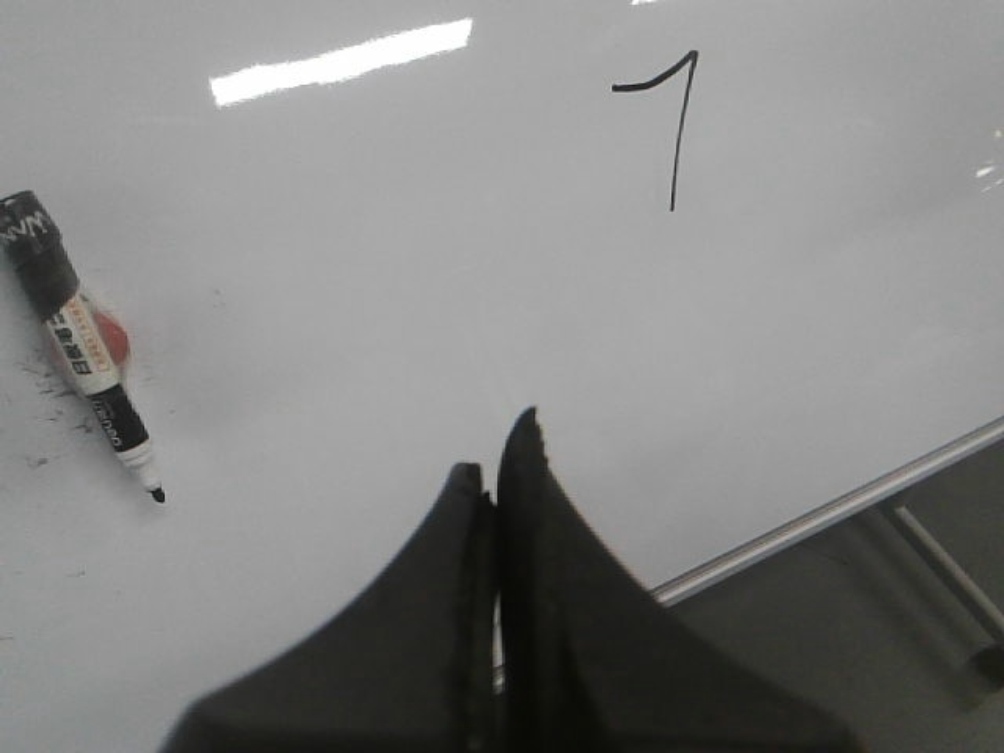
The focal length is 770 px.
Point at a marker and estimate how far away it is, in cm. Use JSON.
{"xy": [29, 234], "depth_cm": 29.2}
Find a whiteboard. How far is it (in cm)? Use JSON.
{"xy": [381, 259], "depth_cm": 37.3}
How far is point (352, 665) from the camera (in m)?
0.065
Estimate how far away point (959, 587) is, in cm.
118.6
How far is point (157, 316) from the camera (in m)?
0.342
